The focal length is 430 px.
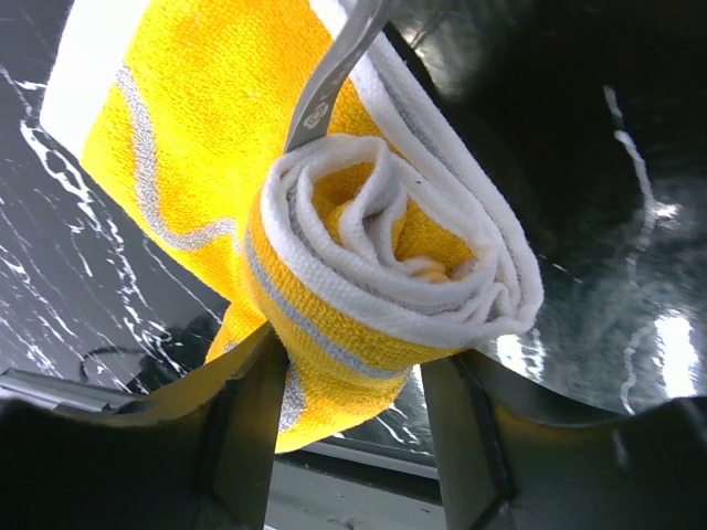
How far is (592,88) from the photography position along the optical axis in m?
0.090

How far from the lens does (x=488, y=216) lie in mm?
105

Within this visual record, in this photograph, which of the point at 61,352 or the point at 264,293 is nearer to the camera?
the point at 264,293

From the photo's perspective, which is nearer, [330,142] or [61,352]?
[330,142]

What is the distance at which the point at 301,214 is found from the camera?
98mm

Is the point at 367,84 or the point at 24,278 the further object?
the point at 24,278

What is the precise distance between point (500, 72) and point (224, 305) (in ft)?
0.526

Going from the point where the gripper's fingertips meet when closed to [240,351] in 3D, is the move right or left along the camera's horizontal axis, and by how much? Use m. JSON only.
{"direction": "left", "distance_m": 0.028}

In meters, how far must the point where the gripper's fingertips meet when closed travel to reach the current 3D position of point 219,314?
0.096

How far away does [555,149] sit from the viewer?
101 mm

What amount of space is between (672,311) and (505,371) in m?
0.053

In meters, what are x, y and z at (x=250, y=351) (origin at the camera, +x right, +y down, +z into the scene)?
(-0.027, 0.021, 0.109)

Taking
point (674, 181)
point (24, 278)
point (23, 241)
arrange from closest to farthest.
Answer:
point (674, 181), point (23, 241), point (24, 278)

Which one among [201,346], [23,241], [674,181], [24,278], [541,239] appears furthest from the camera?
[24,278]

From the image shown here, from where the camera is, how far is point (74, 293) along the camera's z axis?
0.957ft

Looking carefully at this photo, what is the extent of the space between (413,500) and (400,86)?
0.725 ft

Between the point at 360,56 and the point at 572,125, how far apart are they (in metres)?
0.051

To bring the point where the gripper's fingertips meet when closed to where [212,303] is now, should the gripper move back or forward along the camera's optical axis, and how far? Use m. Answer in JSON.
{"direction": "forward", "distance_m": 0.064}

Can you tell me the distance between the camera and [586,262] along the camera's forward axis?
0.373 ft

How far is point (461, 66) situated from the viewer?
10.0 cm

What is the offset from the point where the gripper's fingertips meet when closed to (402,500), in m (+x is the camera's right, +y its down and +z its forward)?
(0.027, 0.113, 0.096)

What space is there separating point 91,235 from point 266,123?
162 mm

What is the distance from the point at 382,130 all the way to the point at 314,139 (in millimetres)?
17

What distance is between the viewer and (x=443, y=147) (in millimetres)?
105

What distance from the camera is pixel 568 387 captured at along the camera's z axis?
5.56 inches

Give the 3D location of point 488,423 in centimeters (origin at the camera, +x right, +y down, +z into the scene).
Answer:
(2.2, 2.6, 7.4)

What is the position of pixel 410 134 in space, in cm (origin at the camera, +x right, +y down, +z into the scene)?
(1.3, -3.3, 10.5)
